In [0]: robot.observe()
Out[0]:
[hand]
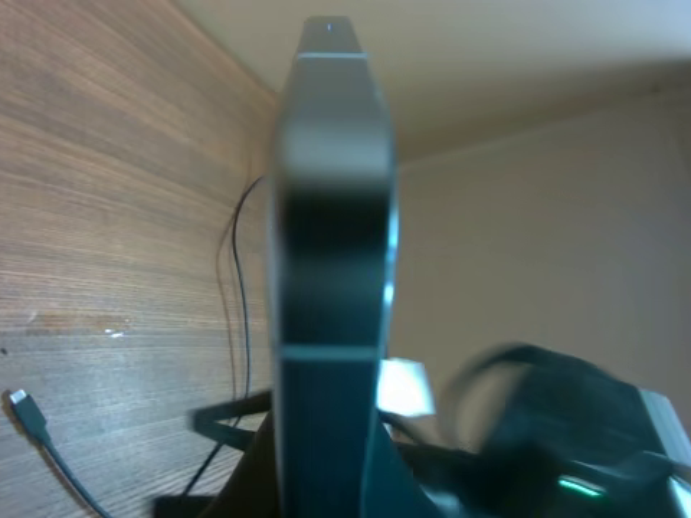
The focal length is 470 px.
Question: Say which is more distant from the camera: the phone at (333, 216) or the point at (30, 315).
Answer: For the phone at (333, 216) versus the point at (30, 315), the deeper object is the point at (30, 315).

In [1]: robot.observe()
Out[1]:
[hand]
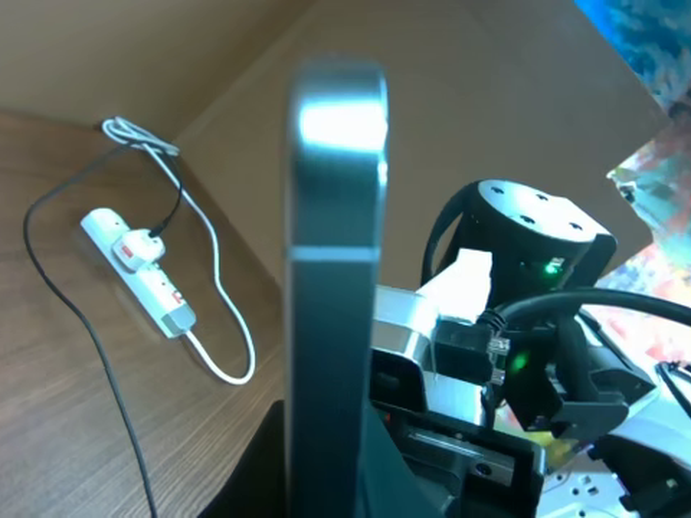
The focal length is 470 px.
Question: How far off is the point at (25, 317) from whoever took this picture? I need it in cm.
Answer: From the lens, the point at (25, 317) is about 45.0 cm away.

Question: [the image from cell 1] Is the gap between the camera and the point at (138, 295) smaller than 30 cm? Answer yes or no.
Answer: no

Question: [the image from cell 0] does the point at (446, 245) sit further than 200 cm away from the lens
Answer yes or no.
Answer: no

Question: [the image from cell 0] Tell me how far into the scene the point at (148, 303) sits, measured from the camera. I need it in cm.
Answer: The distance between the camera and the point at (148, 303) comes out to 40.8 cm.

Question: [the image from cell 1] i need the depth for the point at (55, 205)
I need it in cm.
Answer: The distance from the camera to the point at (55, 205) is 58.8 cm.

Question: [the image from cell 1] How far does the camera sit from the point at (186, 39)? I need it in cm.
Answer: The photo places the point at (186, 39) at a depth of 77.5 cm.

